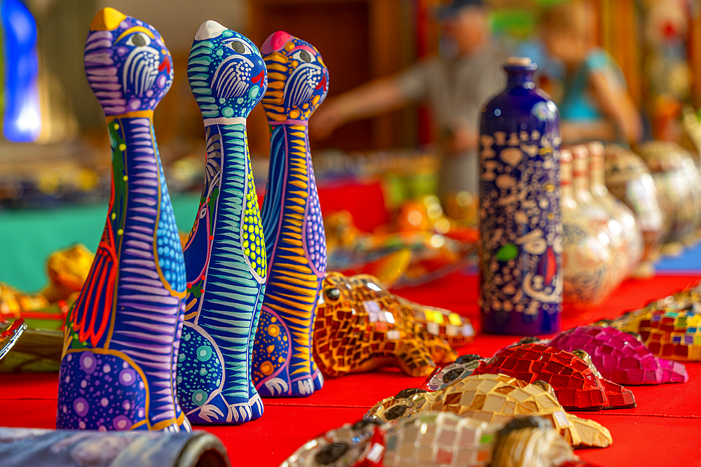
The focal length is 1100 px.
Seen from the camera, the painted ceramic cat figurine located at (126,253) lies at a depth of 694 mm.
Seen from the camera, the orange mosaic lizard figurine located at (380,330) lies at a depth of 927 mm.
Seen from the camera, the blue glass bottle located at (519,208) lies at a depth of 1064 mm.
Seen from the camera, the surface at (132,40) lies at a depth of 673 mm.
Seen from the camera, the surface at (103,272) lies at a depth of 698 mm.
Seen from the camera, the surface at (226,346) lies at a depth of 770 mm.
